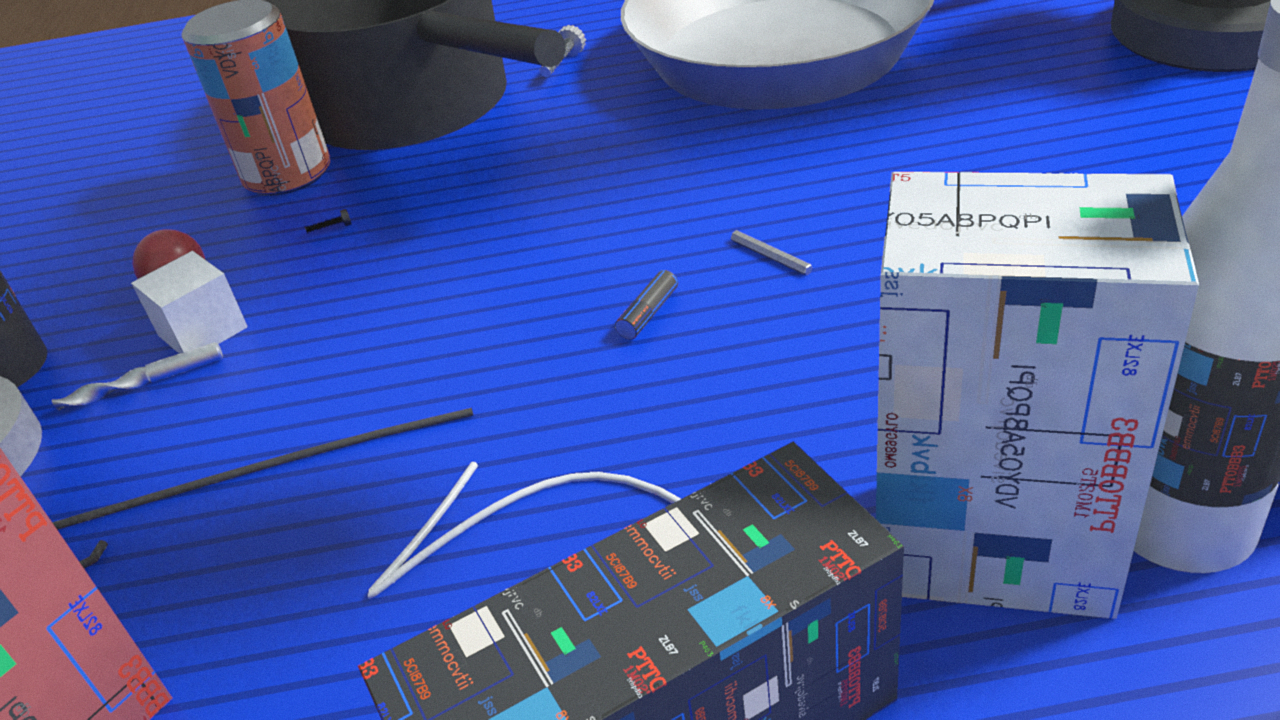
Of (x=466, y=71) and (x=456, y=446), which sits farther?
(x=466, y=71)

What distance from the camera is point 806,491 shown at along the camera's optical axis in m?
0.395

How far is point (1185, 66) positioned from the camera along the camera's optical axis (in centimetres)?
77.5

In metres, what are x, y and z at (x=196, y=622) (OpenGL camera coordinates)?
(-0.202, -0.119, -0.505)

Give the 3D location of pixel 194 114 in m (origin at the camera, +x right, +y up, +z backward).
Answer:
(-0.371, 0.205, -0.924)

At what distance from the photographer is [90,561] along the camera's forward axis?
53.8 cm

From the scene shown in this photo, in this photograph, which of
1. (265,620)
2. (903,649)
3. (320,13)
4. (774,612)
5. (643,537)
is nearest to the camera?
(774,612)

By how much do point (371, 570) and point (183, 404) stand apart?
189mm

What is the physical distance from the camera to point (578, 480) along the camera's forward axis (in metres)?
0.541

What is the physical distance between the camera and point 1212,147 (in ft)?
2.296

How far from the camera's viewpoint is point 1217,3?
76.7cm

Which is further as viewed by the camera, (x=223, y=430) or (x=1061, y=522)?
(x=223, y=430)

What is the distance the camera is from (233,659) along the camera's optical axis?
0.486m

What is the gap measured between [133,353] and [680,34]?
497mm

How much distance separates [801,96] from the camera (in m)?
0.796

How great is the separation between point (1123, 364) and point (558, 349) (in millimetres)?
331

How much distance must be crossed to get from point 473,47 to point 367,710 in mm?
437
